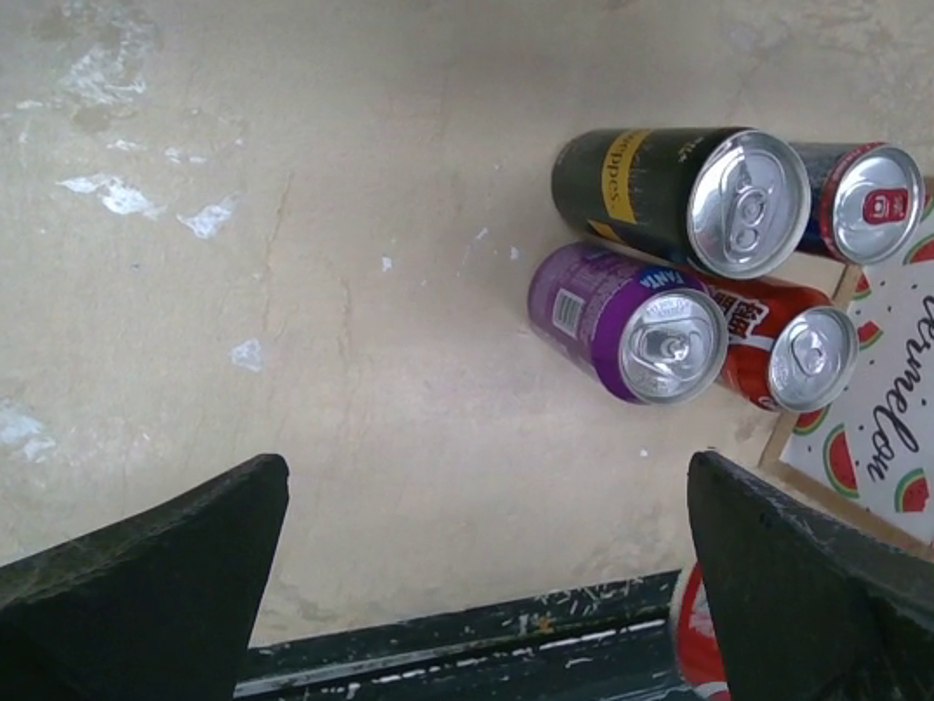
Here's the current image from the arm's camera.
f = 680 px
(1) Any idea how far the purple can at column 637, row 322 is from the red can at column 790, row 343?
Solution: 0.084m
(2) the purple can at column 637, row 322 how wide
Solution: 0.057m
(3) depth of the purple can at column 637, row 322
Solution: 0.289m
